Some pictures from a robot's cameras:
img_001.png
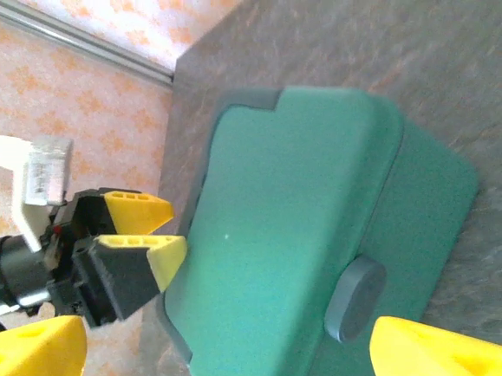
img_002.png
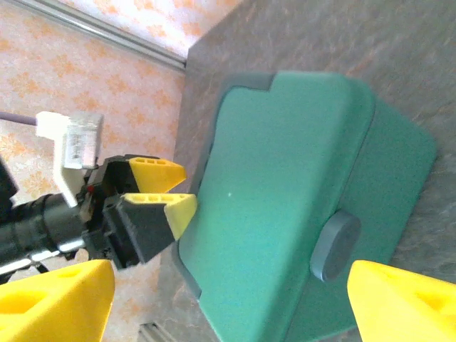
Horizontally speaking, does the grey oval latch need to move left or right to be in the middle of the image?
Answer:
left
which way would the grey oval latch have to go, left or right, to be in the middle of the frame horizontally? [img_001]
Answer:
left
